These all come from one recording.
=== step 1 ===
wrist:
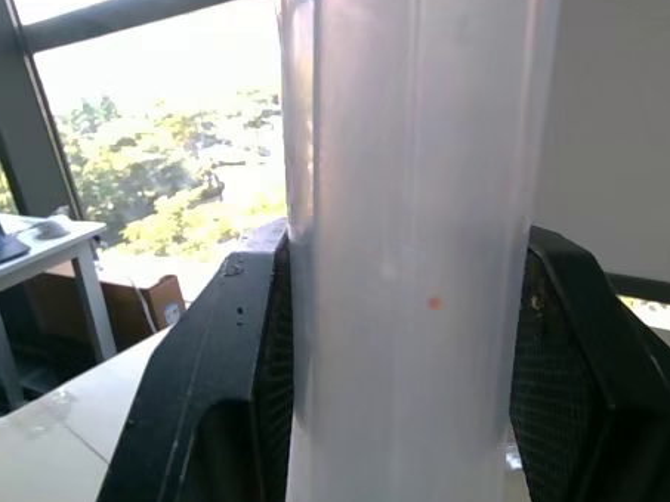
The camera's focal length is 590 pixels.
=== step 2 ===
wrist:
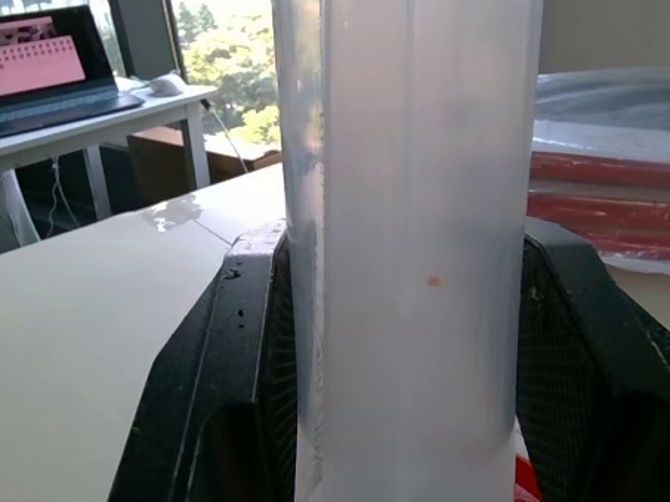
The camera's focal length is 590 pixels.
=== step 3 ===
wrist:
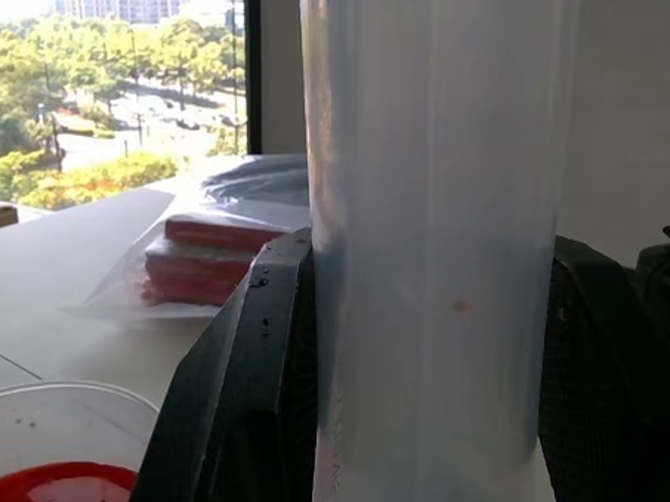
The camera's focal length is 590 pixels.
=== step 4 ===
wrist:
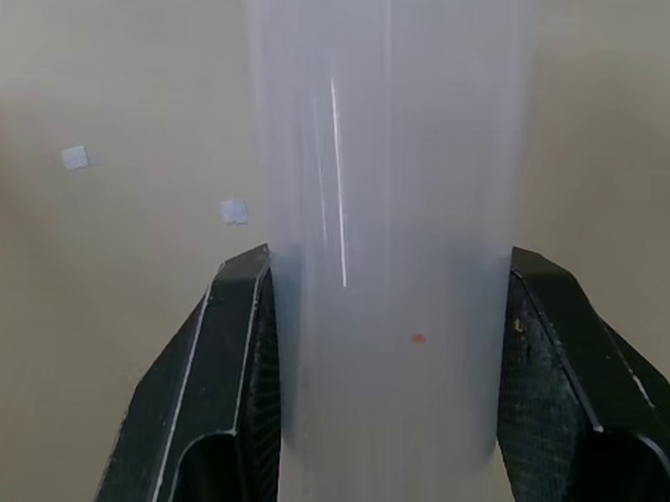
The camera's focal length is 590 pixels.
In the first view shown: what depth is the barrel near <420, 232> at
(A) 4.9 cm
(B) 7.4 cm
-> B
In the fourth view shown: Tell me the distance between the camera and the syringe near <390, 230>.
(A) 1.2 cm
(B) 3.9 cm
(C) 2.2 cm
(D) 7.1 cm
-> D
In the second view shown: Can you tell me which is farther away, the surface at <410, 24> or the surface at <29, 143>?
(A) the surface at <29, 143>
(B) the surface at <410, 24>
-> A
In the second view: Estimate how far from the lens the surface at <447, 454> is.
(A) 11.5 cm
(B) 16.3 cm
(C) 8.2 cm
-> C
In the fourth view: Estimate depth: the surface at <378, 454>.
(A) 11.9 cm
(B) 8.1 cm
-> B
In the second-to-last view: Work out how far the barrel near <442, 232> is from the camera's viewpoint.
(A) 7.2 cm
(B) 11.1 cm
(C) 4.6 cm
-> A
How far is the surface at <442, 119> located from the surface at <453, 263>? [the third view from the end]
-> 1.8 cm
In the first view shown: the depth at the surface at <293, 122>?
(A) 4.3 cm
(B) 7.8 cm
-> B
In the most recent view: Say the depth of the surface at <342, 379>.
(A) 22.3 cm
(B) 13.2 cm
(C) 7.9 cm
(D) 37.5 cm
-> C
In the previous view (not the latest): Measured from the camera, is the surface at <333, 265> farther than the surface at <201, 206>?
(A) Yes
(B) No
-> B
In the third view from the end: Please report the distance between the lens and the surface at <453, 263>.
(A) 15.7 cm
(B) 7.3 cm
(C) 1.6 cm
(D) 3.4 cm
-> B
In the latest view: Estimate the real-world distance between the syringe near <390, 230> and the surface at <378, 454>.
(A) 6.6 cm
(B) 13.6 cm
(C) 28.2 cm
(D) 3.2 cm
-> D
